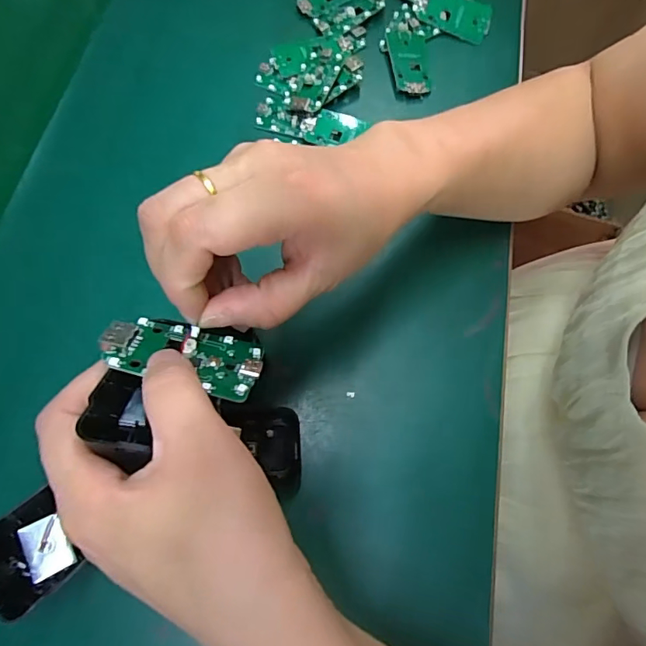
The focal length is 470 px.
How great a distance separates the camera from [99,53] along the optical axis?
0.373 metres

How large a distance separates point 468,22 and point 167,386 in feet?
1.308

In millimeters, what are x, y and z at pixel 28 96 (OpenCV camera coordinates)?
(-826, -634, 1318)

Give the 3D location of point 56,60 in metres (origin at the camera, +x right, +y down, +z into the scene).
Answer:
(-0.735, -0.723, 1.297)

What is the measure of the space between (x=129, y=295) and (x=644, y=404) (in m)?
0.324

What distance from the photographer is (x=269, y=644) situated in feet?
0.443

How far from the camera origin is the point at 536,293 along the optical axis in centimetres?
34.0

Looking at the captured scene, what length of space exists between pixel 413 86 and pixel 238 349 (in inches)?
10.90

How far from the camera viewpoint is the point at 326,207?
0.564ft

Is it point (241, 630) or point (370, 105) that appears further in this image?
point (370, 105)

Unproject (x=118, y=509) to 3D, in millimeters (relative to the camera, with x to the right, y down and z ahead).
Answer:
(-63, 57, 144)

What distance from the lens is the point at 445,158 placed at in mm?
222

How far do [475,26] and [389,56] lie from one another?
79mm

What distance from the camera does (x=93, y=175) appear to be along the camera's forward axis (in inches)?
13.78

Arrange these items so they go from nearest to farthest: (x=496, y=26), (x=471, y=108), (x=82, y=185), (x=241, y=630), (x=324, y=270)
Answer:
(x=241, y=630)
(x=324, y=270)
(x=471, y=108)
(x=82, y=185)
(x=496, y=26)

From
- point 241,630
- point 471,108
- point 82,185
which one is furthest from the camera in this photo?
point 82,185

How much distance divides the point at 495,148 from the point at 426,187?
60 mm

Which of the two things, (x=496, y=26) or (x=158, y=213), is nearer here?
(x=158, y=213)

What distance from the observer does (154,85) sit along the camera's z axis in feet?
1.230

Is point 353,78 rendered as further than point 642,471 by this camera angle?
Yes

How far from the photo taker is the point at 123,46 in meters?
0.382

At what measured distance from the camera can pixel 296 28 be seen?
1.289 ft

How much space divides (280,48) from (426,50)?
119mm
